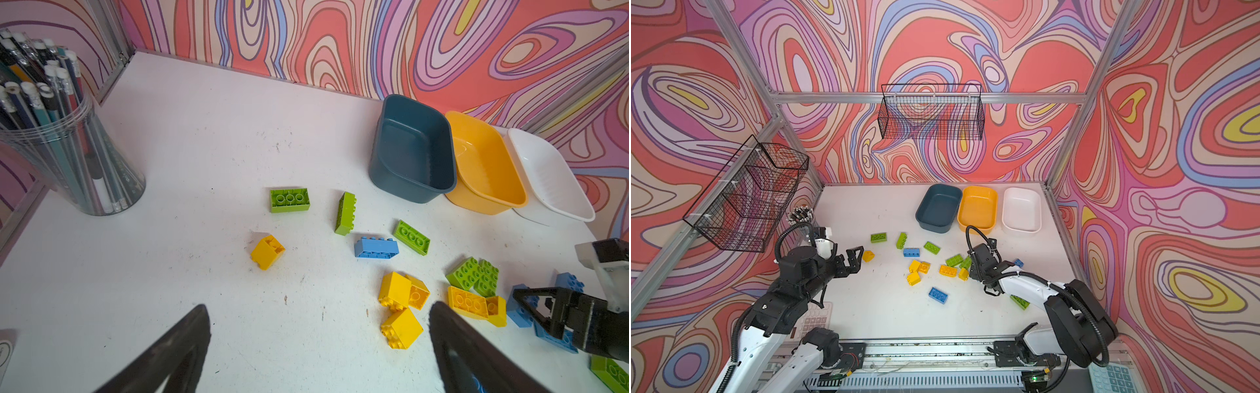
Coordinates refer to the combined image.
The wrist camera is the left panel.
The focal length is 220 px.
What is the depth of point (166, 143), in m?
0.382
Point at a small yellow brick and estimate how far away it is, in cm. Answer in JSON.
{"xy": [267, 251], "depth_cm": 30.7}
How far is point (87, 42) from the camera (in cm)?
41.8
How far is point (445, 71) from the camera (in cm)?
59.8
